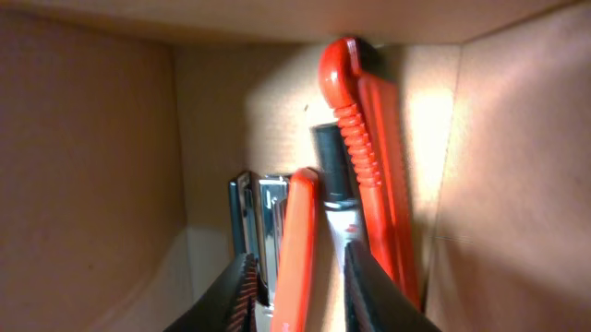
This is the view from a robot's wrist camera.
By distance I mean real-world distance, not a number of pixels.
As the crow flies, point [379, 31] to point [241, 78] is 6.7 centimeters.
From where the picture was taken, point [208, 194] is about 16.3 centimeters away.
Point [27, 88] is at a depth of 8.5 centimeters.
